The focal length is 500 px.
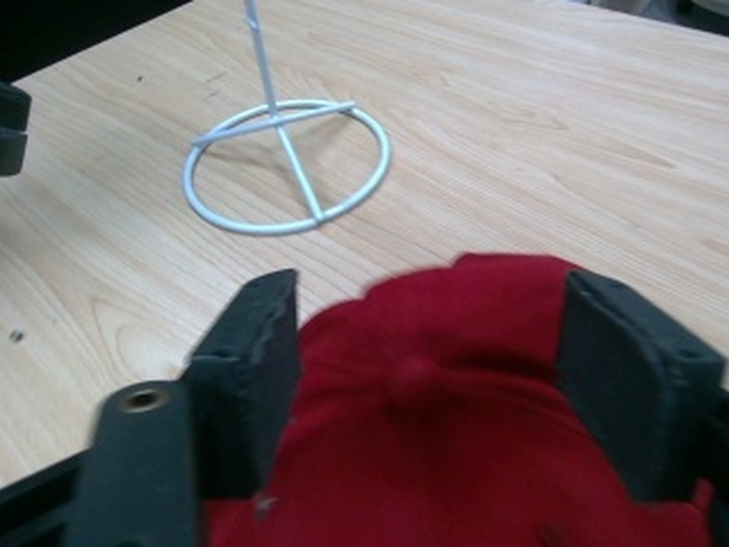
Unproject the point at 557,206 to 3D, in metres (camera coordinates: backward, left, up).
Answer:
(-0.286, -0.114, 0.040)

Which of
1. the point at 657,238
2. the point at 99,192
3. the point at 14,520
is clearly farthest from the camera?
the point at 99,192

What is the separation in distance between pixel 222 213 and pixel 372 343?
0.144 meters

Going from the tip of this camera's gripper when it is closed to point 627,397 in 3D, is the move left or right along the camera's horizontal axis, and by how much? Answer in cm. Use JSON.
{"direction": "right", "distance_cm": 2.8}

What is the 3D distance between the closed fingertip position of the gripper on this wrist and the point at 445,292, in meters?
0.116

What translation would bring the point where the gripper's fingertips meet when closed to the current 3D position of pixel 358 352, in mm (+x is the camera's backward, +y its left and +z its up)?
(-106, 16, -28)

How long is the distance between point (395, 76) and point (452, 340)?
0.260m

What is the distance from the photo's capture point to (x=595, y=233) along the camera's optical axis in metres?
0.270

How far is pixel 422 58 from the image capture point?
0.408 m

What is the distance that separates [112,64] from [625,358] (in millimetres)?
496

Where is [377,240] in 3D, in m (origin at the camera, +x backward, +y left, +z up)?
(-0.282, -0.008, 0.019)

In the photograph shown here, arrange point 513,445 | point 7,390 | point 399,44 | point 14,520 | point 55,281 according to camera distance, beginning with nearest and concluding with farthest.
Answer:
point 14,520, point 513,445, point 7,390, point 55,281, point 399,44

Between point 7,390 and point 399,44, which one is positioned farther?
point 399,44

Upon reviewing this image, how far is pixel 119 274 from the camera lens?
11.16 inches

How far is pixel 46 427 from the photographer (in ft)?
0.747

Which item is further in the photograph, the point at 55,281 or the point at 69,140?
the point at 69,140

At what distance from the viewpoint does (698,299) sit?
237 mm

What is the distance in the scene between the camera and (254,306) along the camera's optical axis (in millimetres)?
87

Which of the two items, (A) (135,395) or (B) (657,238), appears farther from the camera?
(B) (657,238)

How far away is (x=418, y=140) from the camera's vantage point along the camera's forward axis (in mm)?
337

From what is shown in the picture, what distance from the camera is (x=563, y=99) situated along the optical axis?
0.353 m

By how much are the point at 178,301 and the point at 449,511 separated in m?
0.172

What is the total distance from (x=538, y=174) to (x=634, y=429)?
0.835 feet

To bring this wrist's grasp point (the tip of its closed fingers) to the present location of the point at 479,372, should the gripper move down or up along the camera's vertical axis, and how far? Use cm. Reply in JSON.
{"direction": "down", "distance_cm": 3.5}

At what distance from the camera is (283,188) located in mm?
318

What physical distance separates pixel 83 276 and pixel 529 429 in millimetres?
249

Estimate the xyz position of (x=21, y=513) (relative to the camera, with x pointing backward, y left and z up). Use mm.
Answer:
(-65, 44, -31)
